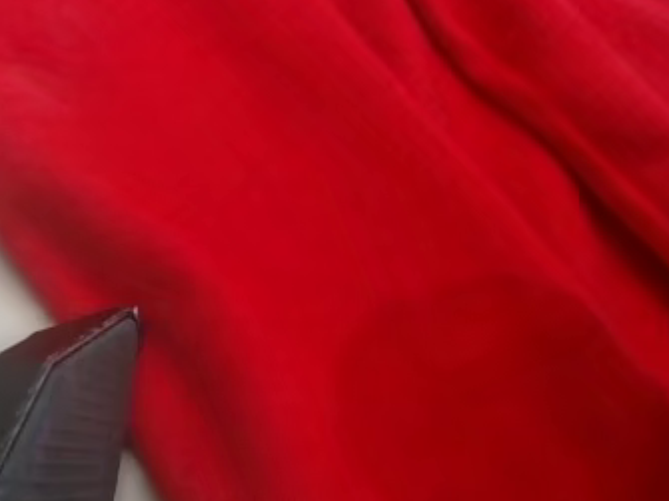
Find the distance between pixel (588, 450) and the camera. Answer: About 95 mm.
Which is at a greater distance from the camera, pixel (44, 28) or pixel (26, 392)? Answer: It's pixel (44, 28).
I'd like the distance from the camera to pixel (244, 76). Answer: I'd estimate 120 mm.
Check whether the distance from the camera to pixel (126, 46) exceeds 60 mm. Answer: yes
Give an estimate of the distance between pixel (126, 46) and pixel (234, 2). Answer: 19 mm
